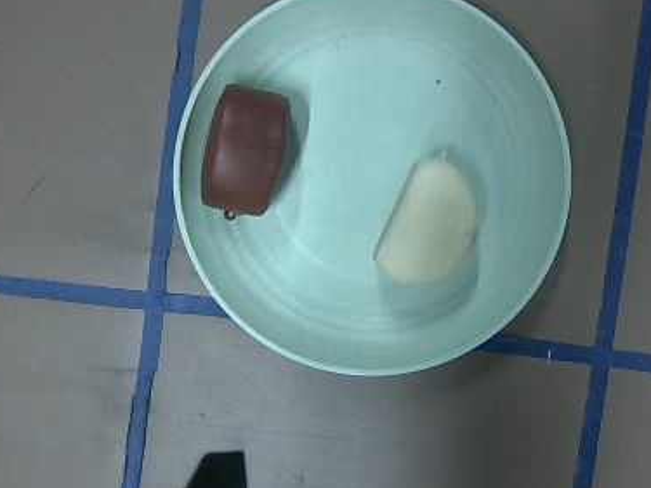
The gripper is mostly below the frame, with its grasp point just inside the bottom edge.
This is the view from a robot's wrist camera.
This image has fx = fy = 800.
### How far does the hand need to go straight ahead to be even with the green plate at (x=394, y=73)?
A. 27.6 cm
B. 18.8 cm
A.

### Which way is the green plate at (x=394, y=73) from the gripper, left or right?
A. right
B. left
B.

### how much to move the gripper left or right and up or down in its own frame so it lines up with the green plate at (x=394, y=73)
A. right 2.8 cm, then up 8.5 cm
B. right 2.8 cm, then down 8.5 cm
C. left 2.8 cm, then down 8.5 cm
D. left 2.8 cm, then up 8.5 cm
D.

